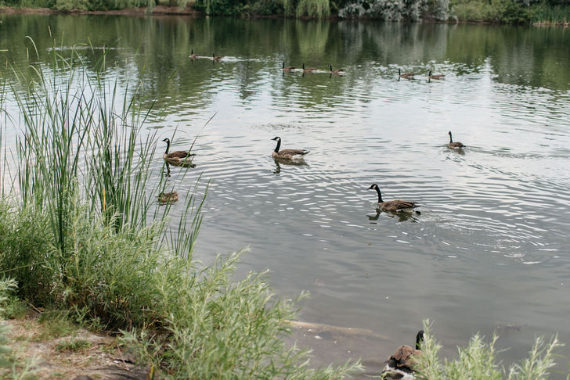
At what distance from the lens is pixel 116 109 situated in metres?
16.6

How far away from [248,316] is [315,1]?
183ft

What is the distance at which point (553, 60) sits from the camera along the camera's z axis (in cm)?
3276

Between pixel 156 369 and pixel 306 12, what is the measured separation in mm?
61168

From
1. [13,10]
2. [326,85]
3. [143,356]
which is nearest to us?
[143,356]

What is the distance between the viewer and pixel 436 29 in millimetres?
56067

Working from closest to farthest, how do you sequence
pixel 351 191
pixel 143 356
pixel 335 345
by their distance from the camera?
pixel 143 356, pixel 335 345, pixel 351 191

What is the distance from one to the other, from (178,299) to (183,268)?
0.53m

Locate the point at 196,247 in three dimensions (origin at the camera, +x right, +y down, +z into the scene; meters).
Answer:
(-1.21, 0.78, 8.19)

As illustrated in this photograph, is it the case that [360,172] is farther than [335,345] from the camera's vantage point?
Yes

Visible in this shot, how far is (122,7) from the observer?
63.1 metres

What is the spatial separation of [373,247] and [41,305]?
4939 mm

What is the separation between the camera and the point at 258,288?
14.5 feet

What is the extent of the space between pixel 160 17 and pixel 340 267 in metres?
55.1

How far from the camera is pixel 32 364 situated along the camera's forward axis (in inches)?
125

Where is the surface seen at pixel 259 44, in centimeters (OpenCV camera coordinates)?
(-159, -907, 3743)

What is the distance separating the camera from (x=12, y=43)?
31128 mm

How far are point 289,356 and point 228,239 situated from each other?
446 centimetres

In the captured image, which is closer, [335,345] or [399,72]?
[335,345]

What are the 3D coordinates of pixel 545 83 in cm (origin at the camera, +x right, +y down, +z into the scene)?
(1102, -452, 2533)

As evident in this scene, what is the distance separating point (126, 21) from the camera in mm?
51840

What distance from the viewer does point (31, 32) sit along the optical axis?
37438 mm

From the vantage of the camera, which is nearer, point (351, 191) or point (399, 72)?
point (351, 191)
